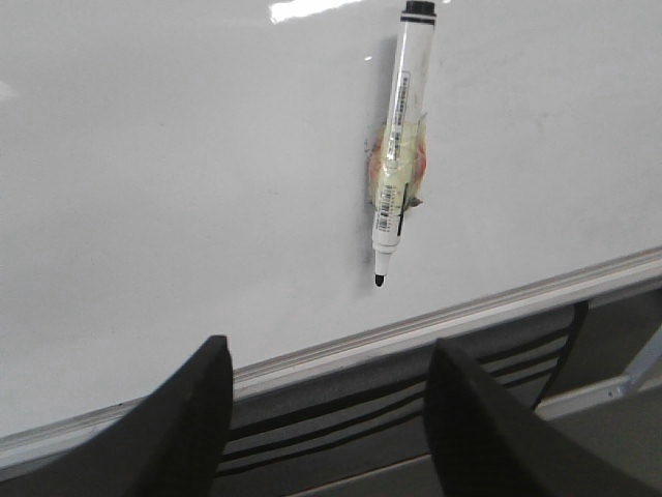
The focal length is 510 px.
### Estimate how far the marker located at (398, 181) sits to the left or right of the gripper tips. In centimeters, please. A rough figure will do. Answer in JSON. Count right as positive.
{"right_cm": 3}

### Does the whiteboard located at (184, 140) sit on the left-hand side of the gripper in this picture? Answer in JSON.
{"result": true}

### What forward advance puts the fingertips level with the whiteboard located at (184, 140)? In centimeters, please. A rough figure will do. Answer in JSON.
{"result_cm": 15}

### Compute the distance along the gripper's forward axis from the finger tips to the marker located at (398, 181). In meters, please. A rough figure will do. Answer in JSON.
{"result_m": 0.14}

